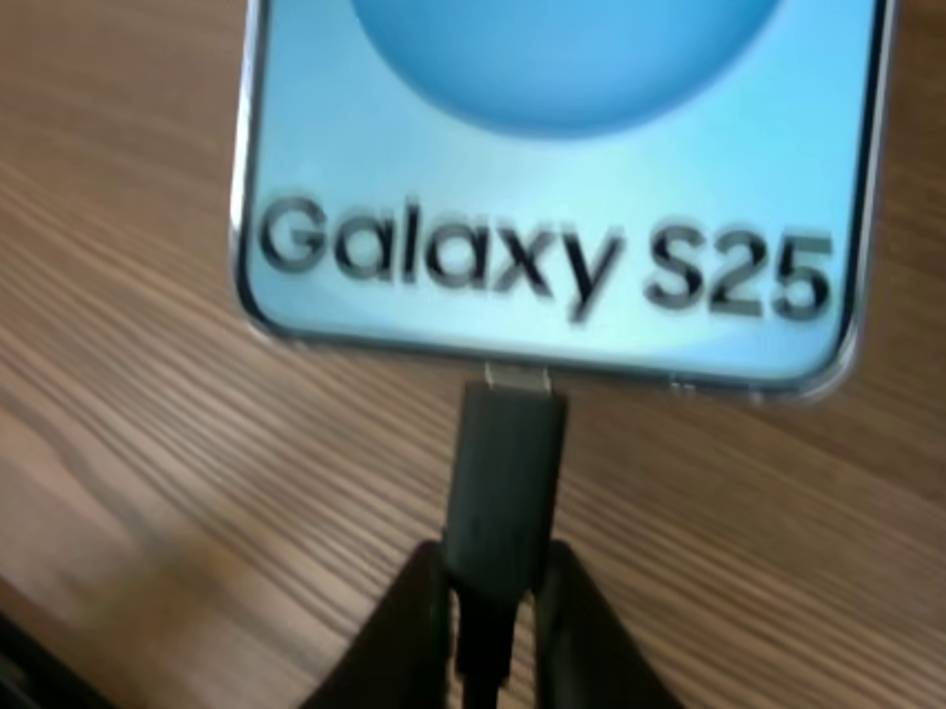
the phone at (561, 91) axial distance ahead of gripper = 0.9 cm.
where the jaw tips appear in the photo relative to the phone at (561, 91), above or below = Below.
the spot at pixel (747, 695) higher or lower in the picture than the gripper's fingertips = Lower.
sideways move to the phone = Right 0.7 cm.
